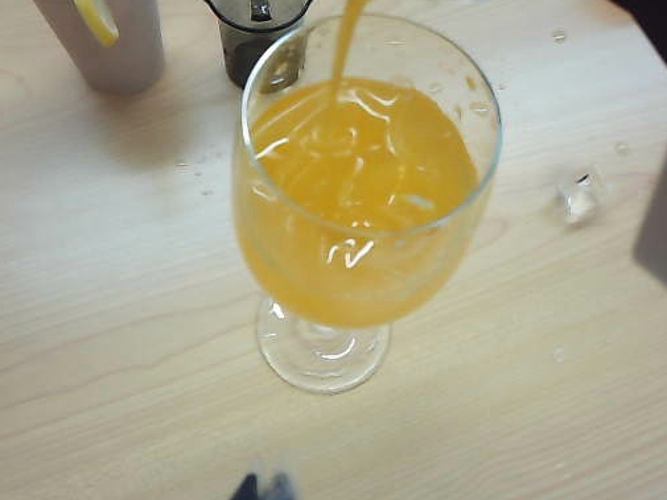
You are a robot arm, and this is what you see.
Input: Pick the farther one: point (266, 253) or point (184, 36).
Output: point (184, 36)
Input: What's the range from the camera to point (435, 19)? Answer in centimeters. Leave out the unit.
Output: 42.2
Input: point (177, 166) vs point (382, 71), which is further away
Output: point (177, 166)
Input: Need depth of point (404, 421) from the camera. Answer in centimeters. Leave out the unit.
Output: 31.5
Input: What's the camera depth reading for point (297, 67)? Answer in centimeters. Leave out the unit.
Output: 17.0
